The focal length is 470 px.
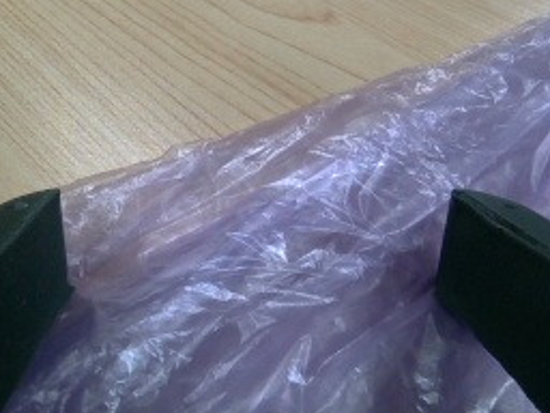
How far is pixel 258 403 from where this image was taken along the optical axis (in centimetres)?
8.8

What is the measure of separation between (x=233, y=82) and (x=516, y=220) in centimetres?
7.8

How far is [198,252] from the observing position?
101mm

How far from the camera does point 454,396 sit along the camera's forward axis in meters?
0.092

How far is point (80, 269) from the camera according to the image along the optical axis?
98 mm

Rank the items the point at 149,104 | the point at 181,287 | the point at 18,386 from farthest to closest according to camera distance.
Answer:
the point at 149,104 → the point at 181,287 → the point at 18,386

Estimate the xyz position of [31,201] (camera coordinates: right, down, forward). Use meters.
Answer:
(-0.043, -0.001, 0.077)

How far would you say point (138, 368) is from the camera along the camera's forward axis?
0.285 ft

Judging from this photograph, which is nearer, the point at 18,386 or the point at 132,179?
the point at 18,386

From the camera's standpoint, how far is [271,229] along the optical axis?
10.3cm

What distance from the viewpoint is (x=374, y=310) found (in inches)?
3.87

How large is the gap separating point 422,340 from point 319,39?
0.285ft

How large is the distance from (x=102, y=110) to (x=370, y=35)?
0.080 metres

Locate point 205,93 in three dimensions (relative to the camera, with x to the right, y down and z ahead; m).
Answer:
(-0.019, -0.030, 0.123)

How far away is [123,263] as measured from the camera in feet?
0.324

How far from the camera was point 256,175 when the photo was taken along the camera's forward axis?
0.366 ft

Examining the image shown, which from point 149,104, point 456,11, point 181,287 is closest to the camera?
point 181,287

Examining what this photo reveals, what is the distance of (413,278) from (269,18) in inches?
3.38

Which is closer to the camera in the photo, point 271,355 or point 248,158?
point 271,355

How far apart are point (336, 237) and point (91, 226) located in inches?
2.16

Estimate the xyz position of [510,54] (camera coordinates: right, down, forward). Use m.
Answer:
(0.061, -0.040, 0.130)

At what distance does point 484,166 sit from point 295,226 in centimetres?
4.7

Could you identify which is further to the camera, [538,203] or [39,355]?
[538,203]
